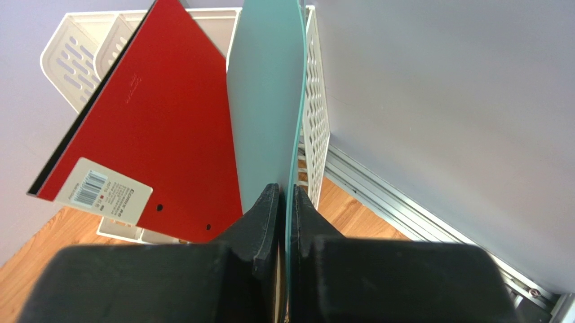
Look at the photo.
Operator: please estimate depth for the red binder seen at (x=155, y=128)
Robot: Estimated at 30.5 centimetres.
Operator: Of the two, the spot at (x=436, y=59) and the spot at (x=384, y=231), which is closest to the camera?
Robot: Going with the spot at (x=436, y=59).
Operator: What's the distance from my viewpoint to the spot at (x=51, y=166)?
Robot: Somewhere near 23.4 centimetres.
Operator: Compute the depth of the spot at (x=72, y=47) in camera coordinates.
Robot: About 37.3 centimetres from the camera.
